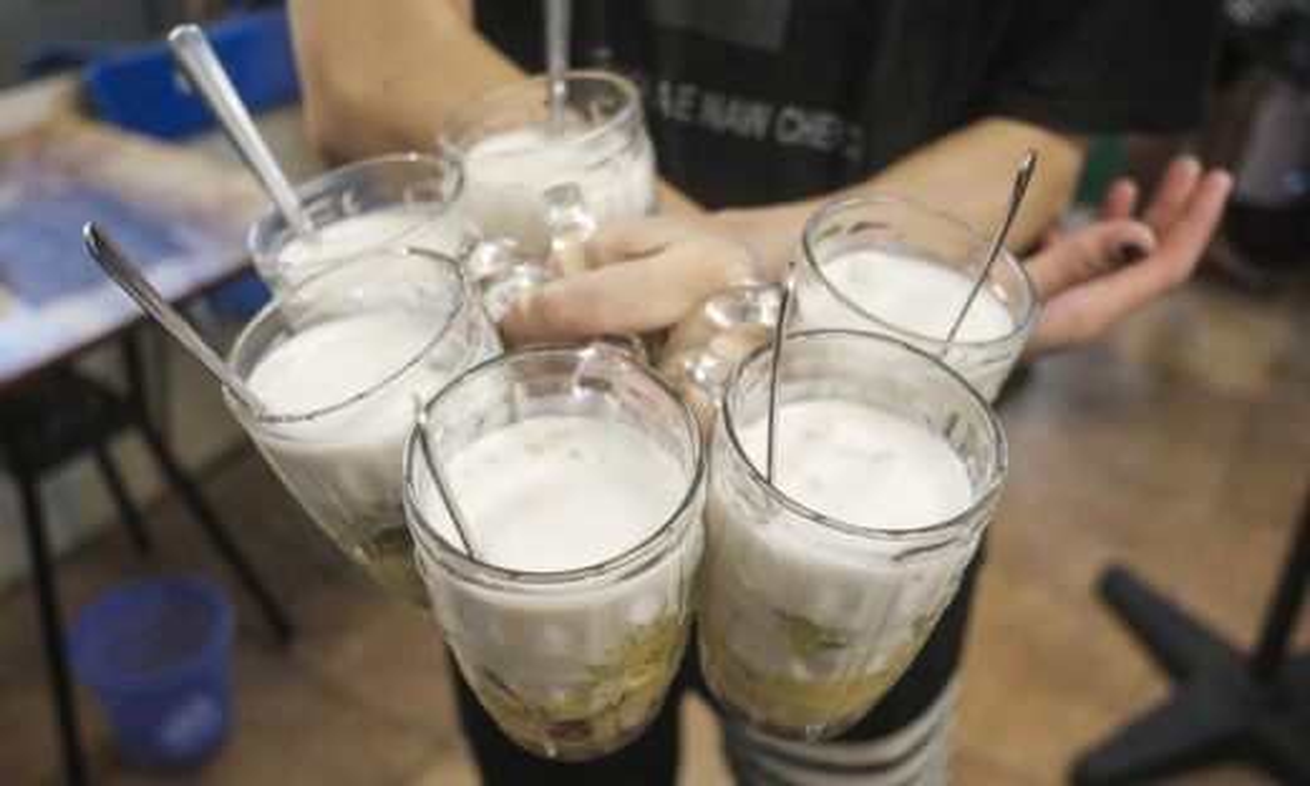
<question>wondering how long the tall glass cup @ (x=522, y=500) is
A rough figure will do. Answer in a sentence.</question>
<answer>It's 12 centimetres long.</answer>
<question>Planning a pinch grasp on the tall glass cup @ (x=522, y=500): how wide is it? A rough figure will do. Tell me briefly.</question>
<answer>About 8 centimetres.</answer>
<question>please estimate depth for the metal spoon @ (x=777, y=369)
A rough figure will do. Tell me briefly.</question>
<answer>40 centimetres.</answer>
